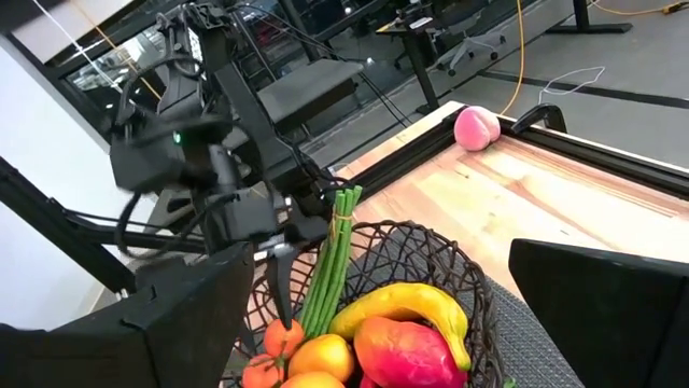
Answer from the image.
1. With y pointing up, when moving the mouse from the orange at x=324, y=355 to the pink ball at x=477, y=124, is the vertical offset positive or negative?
Positive
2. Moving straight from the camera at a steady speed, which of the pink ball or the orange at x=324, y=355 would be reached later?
The pink ball
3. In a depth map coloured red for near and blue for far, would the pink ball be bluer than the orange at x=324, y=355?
Yes
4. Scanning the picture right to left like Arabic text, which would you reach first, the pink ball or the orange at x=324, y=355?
The pink ball
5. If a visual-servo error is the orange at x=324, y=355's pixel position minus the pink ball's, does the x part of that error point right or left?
Left
